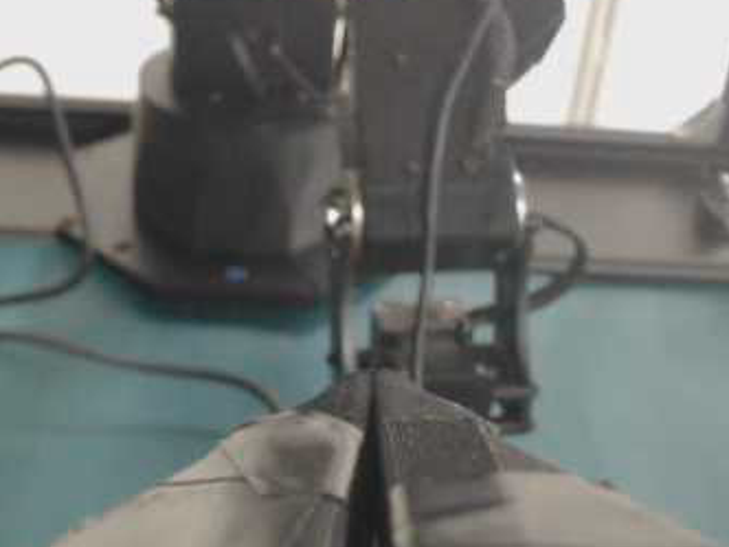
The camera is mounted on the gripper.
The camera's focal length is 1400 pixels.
1. What's the z-distance of the spot at pixel (135, 38) from the camera? In cm, please. Answer in a sentence.
That's 139.1 centimetres.
2. Hey, which is nearer the camera, the spot at pixel (262, 277) or the spot at pixel (719, 231)? Answer in a sentence.
The nearer one is the spot at pixel (262, 277).
3. Depth of the spot at pixel (523, 137) from the viewer? In cm, please. Answer in a sentence.
That's 93.3 centimetres.
4. i need the depth for the spot at pixel (716, 308)
In cm, please. Answer in a sentence.
The camera is 78.3 centimetres from the spot at pixel (716, 308).
5. Estimate the distance from the camera to the spot at pixel (170, 163). In cm, please. Answer in a sentence.
It's 73.8 centimetres away.
